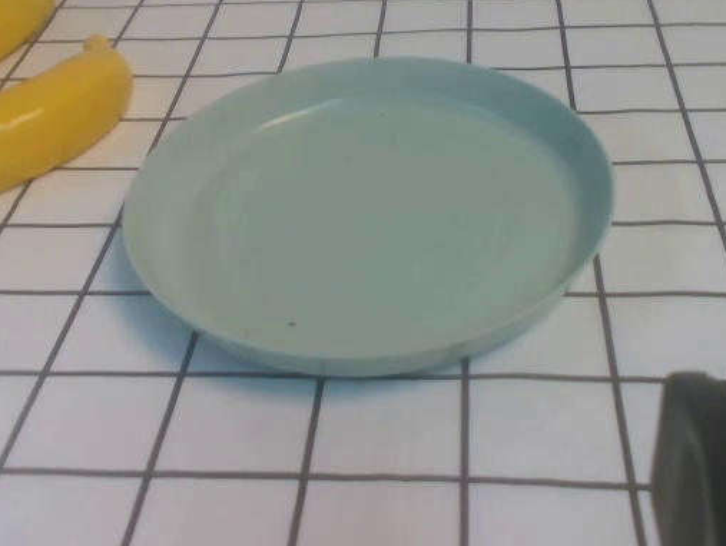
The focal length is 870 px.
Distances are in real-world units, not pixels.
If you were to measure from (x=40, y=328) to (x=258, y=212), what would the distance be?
99mm

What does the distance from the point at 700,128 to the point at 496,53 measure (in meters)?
0.122

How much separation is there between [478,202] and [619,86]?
0.124 m

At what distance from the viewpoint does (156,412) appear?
12.11 inches

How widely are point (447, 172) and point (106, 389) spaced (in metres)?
0.171

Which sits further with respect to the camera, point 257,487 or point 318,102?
point 318,102

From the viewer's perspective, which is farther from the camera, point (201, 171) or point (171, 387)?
point (201, 171)

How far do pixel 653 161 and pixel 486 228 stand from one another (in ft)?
0.302

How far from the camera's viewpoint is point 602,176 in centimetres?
35.8

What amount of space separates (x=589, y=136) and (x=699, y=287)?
0.086m

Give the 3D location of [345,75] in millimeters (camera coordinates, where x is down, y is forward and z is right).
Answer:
(-99, 435, -8)

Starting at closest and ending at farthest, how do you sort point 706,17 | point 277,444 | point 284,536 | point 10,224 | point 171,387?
1. point 284,536
2. point 277,444
3. point 171,387
4. point 10,224
5. point 706,17

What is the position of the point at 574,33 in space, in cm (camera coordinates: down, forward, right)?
(-13.4, 48.4, 11.8)

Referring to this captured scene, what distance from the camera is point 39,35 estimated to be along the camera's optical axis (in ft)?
1.750

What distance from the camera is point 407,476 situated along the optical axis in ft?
0.908

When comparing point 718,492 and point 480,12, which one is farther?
point 480,12

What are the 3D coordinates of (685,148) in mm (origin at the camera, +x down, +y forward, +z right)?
(-57, 395, 147)

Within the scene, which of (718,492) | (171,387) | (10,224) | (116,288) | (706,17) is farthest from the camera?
(706,17)

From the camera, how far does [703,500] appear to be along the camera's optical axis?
8.4cm

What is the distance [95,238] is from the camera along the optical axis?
382mm

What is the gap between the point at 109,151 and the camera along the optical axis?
43.1 centimetres

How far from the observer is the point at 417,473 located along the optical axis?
0.910 feet

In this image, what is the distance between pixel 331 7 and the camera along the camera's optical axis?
533mm
